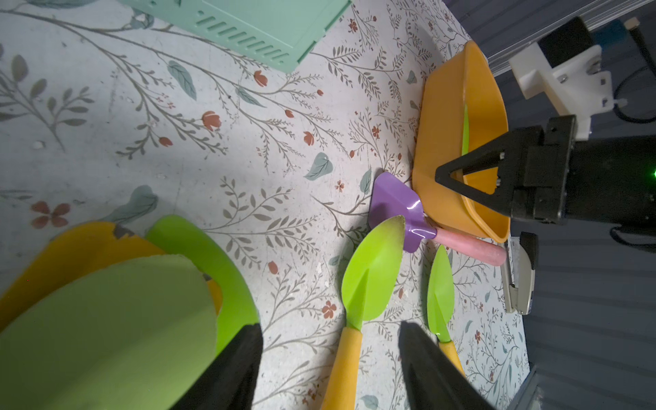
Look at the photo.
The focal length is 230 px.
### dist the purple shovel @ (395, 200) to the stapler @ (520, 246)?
14.4 inches

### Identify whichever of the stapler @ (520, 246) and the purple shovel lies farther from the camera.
The stapler

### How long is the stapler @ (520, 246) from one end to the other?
5.7 inches

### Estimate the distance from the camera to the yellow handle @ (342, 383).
6.5 inches

